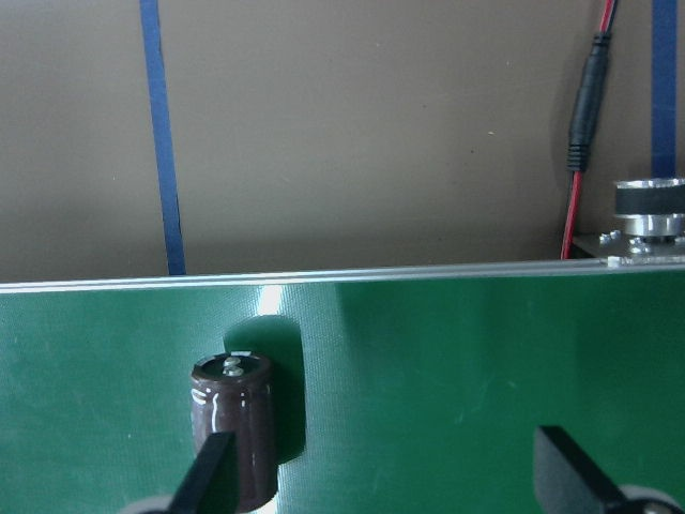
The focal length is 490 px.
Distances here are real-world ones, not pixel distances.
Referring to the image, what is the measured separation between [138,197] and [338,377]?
6.24 inches

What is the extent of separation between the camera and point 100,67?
26.7cm

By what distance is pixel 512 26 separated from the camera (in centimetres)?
22.5

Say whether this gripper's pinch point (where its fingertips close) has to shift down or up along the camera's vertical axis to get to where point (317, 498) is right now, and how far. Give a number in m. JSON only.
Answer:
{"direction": "down", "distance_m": 0.041}

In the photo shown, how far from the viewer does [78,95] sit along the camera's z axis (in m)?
0.272

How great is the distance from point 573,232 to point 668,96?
71 mm

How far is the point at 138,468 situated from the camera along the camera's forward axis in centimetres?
22.0

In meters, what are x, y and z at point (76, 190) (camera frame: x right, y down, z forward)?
(-0.155, -0.036, 0.280)

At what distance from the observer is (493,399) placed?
7.32 inches

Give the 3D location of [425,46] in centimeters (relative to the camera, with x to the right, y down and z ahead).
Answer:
(3.6, -9.8, 23.3)

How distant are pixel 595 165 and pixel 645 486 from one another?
0.437ft

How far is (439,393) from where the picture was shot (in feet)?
0.619

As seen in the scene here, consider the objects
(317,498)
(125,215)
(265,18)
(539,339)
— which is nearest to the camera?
(539,339)

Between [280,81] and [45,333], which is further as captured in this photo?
[280,81]

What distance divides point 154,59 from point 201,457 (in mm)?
215

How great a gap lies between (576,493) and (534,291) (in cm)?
7.4

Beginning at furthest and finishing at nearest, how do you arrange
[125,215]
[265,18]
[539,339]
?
[125,215] → [265,18] → [539,339]

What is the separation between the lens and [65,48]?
27.0 centimetres

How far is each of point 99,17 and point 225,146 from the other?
98 millimetres

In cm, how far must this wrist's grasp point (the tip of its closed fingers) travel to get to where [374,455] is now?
4.3

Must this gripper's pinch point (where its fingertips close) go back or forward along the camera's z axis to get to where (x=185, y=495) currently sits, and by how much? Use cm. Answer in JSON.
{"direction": "back", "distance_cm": 4.9}

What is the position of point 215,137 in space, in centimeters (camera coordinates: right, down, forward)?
(-7.0, -6.1, 26.0)

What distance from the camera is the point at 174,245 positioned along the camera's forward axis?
0.894ft

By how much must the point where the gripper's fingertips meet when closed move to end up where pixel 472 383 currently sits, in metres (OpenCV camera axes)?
(0.036, -0.011, 0.027)

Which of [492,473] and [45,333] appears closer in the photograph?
[492,473]

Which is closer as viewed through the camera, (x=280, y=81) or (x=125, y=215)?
(x=280, y=81)

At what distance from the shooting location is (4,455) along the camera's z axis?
9.12 inches
